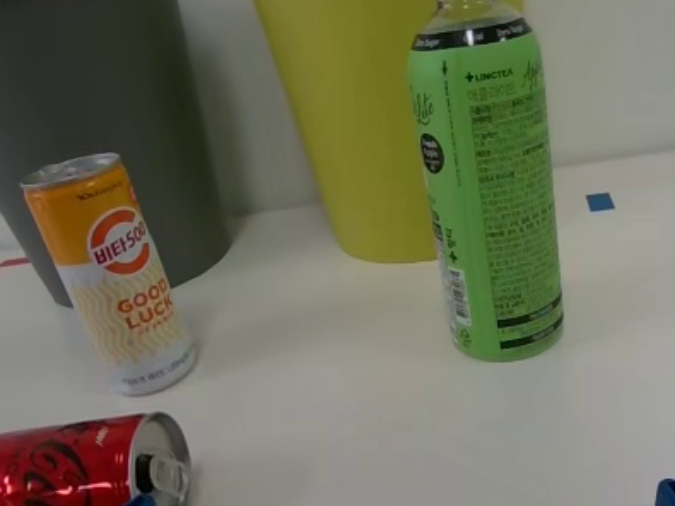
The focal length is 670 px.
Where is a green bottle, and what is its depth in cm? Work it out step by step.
Position in the image: (486, 164)
Opposite edges: (420, 153), (547, 135)
Size in the image = √((547 - 420)² + (153 - 135)²) = 128 px
True size ≈ 6.1 cm
Distance from the camera = focal length × true size / size in the image = 670 × 6.1 / 128 = 31.9 cm
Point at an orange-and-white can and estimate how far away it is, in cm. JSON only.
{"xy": [110, 274], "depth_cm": 36.2}
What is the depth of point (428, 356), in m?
0.38
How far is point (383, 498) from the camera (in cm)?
28.8
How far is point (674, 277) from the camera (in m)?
0.41
